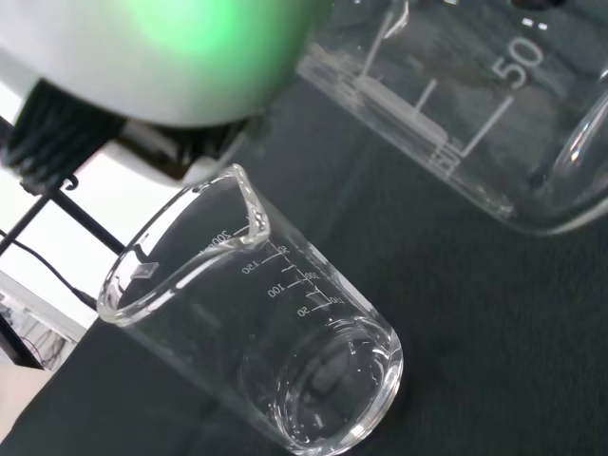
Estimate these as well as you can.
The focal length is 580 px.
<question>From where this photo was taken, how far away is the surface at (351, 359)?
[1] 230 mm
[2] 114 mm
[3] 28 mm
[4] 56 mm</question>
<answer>1</answer>
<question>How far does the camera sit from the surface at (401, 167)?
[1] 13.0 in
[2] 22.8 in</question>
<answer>1</answer>
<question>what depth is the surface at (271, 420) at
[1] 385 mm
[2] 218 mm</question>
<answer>2</answer>
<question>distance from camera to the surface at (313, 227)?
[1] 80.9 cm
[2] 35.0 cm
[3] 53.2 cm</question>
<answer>2</answer>
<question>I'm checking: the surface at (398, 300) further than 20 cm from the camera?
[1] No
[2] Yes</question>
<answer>2</answer>
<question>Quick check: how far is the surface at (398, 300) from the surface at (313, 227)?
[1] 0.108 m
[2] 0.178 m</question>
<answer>1</answer>
